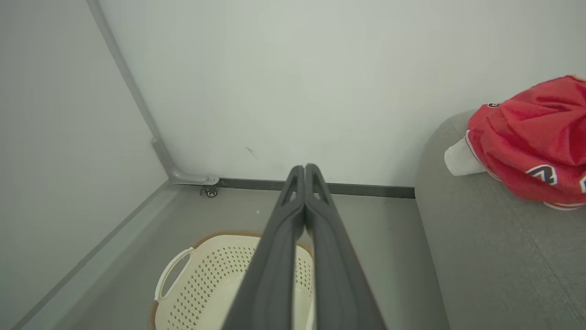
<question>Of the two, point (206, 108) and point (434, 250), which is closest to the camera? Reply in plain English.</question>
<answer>Looks like point (434, 250).</answer>
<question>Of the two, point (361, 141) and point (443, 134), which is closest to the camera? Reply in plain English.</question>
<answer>Looks like point (443, 134).</answer>
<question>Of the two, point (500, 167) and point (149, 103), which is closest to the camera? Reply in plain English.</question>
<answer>Looks like point (500, 167).</answer>
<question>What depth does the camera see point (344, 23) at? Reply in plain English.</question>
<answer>Estimated at 48.3 cm.</answer>
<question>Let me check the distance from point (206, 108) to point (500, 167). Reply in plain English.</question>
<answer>approx 69.8 cm</answer>
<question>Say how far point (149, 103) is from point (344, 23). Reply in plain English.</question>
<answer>They're about 64.9 cm apart.</answer>
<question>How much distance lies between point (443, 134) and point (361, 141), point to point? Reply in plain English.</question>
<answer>The distance is about 21.1 cm.</answer>
